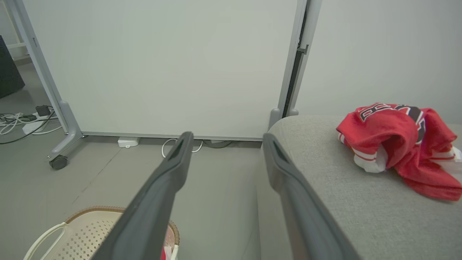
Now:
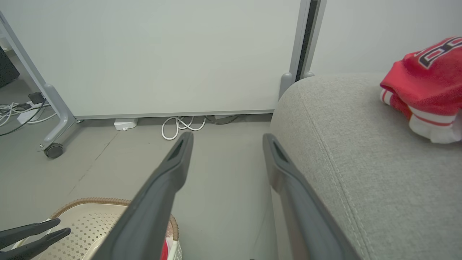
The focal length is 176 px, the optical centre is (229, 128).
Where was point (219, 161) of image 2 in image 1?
[213, 182]
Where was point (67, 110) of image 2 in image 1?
[76, 125]
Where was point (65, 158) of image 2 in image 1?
[68, 170]
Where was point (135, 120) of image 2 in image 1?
[138, 139]
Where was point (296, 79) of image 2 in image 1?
[283, 115]
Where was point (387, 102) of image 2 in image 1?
[342, 141]
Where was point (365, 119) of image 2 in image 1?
[325, 153]
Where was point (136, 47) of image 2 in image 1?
[150, 77]
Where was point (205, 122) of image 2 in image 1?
[202, 146]
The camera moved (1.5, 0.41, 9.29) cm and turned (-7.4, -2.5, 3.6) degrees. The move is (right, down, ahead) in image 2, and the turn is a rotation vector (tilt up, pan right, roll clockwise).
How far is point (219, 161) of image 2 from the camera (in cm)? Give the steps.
Same point in image 1: (213, 182)
Lens distortion: small
Corrected for the turn = (213, 182) rotated by (7.4, 2.5, -3.6) degrees = (224, 158)
Parallax in x = 224 − 219 = 5 px, too small to triangulate
Depth ≈ 64.3 cm
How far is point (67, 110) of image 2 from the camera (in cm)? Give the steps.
Same point in image 1: (76, 125)
Lens distortion: too large to triangulate
Depth ≈ 75.3 cm
